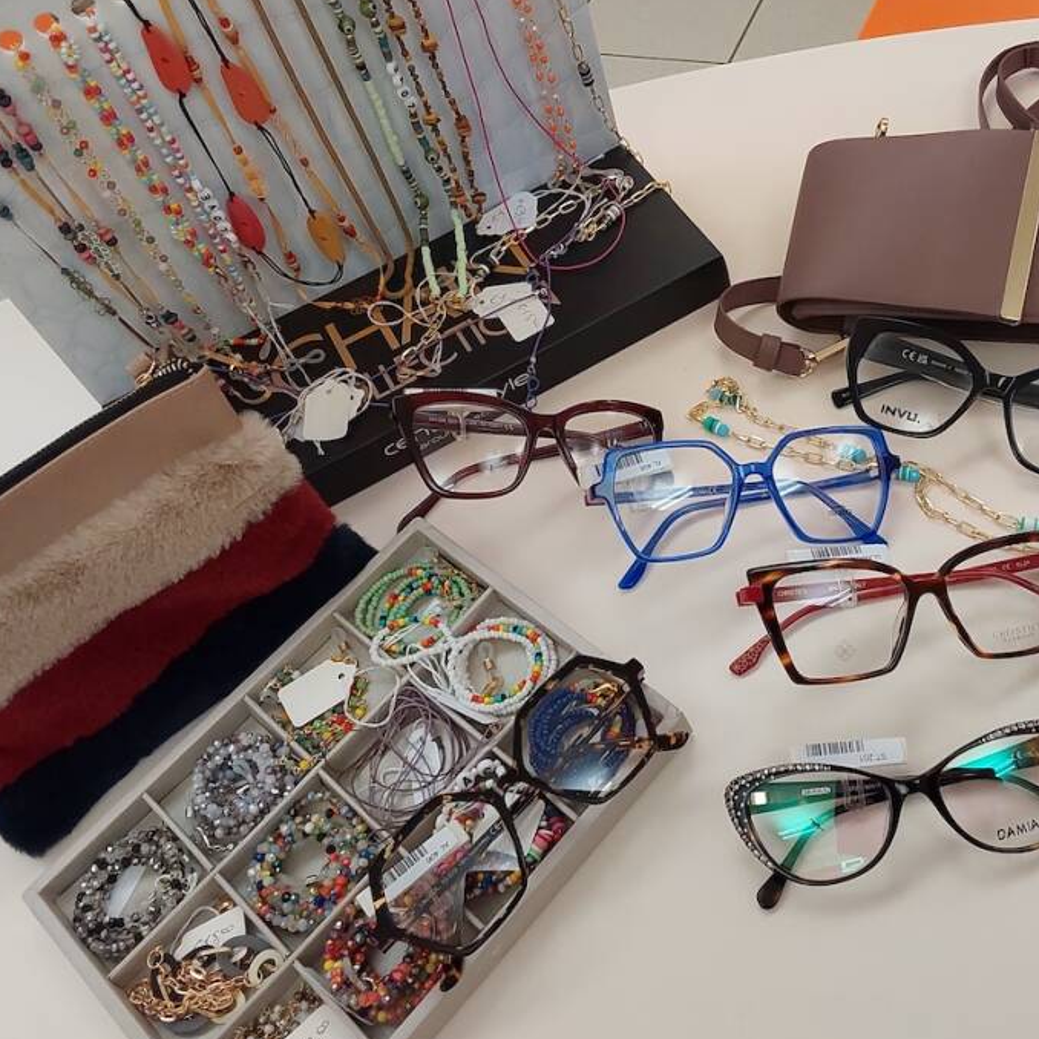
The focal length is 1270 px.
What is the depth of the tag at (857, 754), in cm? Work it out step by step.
Edges: (796, 756), (907, 751)
Physical size ≈ 4.4 cm
Apparent size = √((907 − 796)² + (756 − 751)²) = 111 px
Distance from the camera = focal length × physical size ÷ apparent size = 1270 × 4.4 ÷ 111 = 50.3 cm
